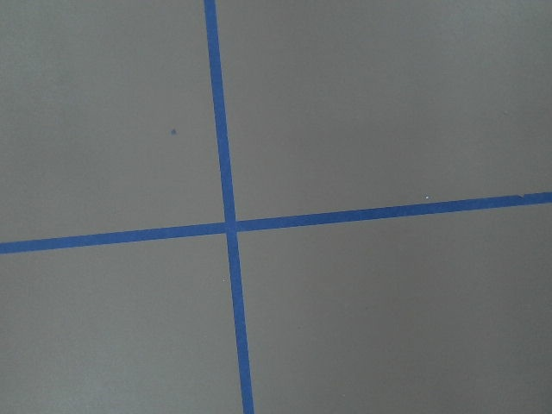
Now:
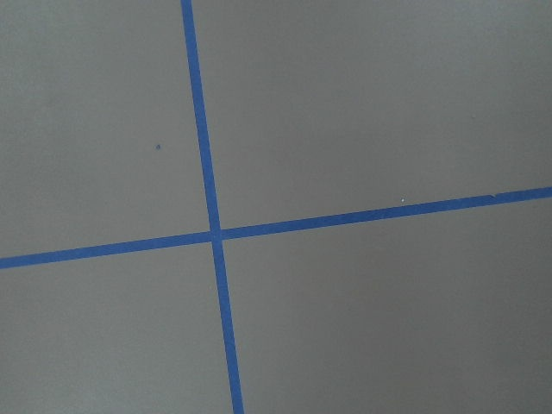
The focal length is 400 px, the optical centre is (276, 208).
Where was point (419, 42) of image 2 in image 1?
[452, 31]
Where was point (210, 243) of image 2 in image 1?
[224, 235]
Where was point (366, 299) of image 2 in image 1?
[384, 299]
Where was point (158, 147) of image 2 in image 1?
[173, 131]
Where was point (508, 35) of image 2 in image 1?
[545, 28]
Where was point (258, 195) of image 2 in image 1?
[276, 186]
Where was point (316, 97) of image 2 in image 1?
[341, 86]
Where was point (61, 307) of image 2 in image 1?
[68, 295]
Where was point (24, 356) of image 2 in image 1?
[28, 344]
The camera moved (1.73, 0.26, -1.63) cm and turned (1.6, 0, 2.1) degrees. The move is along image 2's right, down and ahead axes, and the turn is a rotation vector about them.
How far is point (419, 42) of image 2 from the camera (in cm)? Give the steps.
Match in image 1: (452, 31)
Lens distortion: small
Corrected for the turn = (452, 31) rotated by (-1.6, 0, -2.1) degrees = (444, 38)
Shift in x = 444 − 419 = 25 px
Pixels from centre = 444 − 276 = 168 px
Depth = (focal length × move right − pixels from centre × move ahead) / shift = (400 × 1.73 − 168 × (-1.63)) / 25 = (692 − (-273.84)) / 25 = 965.84 / 25 = 38.6 cm
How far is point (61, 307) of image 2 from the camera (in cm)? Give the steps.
Match in image 1: (68, 295)
Lens distortion: small
Corrected for the turn = (68, 295) rotated by (-1.6, 0, -2.1) degrees = (70, 314)
Shift in x = 70 − 61 = 9 px, too small to triangulate
Depth ≈ 38.8 cm
